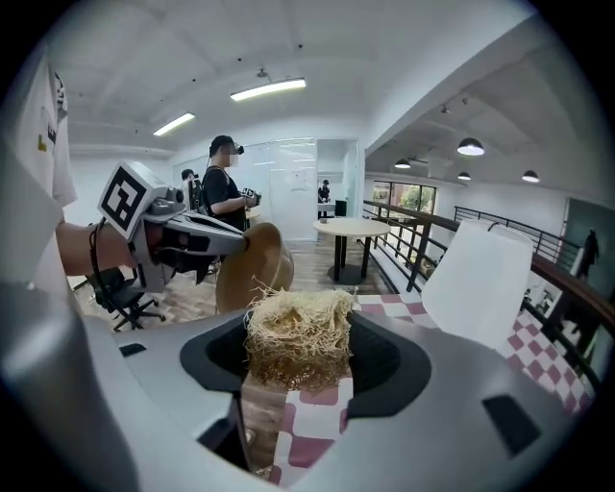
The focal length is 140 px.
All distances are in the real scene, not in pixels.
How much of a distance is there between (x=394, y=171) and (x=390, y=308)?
612.5 cm

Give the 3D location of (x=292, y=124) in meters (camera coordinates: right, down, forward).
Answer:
(-0.274, -2.637, 2.748)

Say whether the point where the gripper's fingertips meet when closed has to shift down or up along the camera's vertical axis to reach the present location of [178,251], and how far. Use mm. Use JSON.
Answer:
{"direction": "up", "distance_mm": 41}

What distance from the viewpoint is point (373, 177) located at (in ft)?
17.612

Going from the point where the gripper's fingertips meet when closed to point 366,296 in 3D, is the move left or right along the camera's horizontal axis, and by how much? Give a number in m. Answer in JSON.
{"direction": "right", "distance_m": 0.256}

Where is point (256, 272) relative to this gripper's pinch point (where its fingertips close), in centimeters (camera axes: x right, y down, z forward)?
(-6.1, -1.0, 8.8)

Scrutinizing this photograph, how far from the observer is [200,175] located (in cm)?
337.5

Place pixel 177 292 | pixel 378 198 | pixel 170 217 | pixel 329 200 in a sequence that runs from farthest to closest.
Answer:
pixel 378 198 → pixel 329 200 → pixel 177 292 → pixel 170 217

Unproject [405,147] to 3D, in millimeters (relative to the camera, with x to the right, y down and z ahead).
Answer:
(3726, -3472, 4166)

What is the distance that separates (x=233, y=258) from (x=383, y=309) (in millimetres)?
521

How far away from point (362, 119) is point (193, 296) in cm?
446.2

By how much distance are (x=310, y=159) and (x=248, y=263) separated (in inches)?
134.25

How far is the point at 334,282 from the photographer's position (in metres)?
1.890

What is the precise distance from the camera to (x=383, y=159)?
465.9cm

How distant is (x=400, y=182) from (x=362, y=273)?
5.746 meters

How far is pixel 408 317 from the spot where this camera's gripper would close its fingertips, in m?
0.521

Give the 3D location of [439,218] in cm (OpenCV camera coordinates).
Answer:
(119.6, -20.4, 101.1)

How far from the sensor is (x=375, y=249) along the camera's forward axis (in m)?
2.633

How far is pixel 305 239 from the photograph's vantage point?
3668mm

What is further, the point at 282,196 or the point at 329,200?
the point at 329,200

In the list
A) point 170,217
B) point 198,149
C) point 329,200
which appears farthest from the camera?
point 329,200

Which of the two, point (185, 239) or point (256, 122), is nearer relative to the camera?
point (185, 239)

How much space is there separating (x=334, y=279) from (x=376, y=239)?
1.372 m

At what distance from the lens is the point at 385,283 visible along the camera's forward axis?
177.5 cm

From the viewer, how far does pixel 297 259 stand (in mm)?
2659

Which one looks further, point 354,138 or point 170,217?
point 354,138

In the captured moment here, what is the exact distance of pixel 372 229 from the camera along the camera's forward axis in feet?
5.116
